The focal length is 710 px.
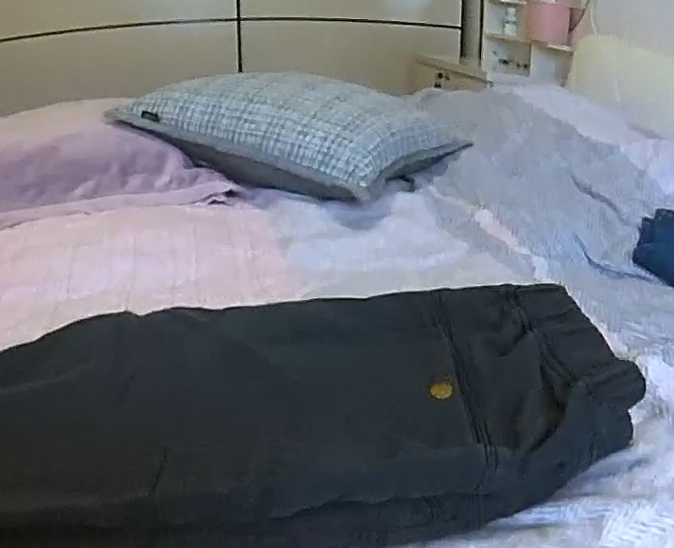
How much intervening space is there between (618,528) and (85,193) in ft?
2.559

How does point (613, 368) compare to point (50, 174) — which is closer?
point (613, 368)

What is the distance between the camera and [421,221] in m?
0.867

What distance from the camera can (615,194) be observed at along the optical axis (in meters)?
0.922

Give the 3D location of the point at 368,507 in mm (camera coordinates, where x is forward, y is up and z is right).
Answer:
(343, -116, 17)

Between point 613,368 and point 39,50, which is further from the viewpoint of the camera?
point 39,50

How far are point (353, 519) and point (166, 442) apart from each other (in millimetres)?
115

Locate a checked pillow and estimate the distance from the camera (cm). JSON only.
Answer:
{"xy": [297, 130], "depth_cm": 89.4}

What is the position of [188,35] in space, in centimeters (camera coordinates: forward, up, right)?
(214.6, 77.4, -44.1)

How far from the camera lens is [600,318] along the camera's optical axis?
0.641m

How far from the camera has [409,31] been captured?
2.294 meters

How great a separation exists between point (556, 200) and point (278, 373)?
2.069 feet

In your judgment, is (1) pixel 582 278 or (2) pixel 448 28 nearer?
(1) pixel 582 278

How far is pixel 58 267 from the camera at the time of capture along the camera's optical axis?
2.378 ft

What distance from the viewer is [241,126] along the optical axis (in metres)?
0.916

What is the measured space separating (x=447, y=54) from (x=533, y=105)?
1155mm

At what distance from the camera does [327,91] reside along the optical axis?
96.2 cm

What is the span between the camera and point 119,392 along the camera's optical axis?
41.7 cm

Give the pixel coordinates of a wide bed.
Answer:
(194,292)
